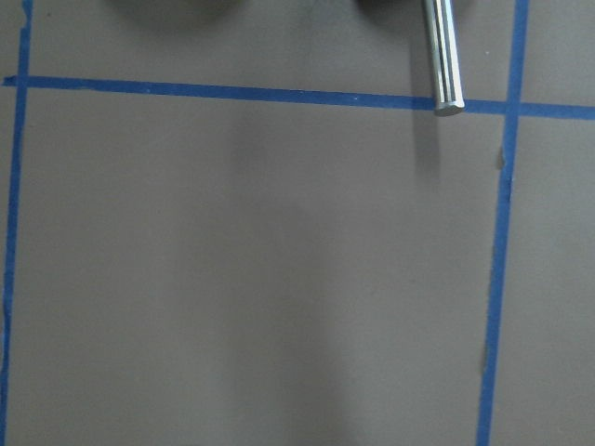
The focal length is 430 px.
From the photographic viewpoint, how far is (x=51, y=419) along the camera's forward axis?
0.372 metres

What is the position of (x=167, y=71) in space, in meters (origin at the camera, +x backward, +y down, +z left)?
(-0.354, -0.124, 0.108)

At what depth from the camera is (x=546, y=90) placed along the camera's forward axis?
0.325 meters

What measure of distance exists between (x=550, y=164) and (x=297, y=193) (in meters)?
0.195

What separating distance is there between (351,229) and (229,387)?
16.6cm

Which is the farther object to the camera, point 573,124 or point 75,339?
point 75,339

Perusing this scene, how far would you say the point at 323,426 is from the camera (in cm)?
34.8

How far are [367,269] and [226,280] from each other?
0.115 m

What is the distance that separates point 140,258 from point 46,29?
212 millimetres

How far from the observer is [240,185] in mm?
350

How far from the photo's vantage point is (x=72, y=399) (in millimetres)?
369

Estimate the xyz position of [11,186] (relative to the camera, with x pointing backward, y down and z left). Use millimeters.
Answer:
(-370, -31, 248)

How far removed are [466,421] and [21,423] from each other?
377 millimetres

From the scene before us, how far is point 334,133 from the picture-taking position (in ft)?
1.121

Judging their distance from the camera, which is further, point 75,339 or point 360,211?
point 75,339

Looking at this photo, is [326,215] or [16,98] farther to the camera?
[16,98]

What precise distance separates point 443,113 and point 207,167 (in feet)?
0.610

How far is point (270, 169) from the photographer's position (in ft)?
1.140

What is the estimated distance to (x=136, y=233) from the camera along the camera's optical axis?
0.361 meters

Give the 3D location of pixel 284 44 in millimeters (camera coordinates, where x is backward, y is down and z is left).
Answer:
(-344, -142, 11)

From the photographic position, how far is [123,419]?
365 mm
